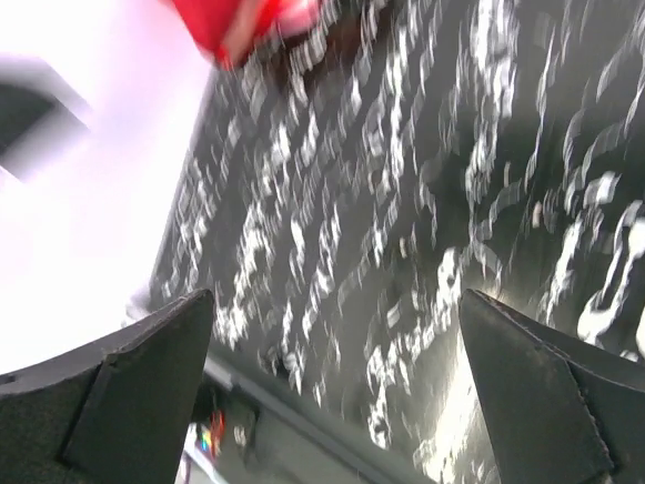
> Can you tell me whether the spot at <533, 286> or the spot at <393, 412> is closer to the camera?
The spot at <533, 286>
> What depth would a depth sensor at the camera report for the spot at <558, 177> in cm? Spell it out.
Thirty-seven centimetres
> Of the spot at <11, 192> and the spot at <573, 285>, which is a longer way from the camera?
The spot at <11, 192>
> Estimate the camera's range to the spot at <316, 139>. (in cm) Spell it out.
Fifty-seven centimetres
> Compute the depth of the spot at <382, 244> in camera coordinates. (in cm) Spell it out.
Forty-seven centimetres
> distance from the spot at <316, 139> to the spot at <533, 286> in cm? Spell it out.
Thirty-three centimetres
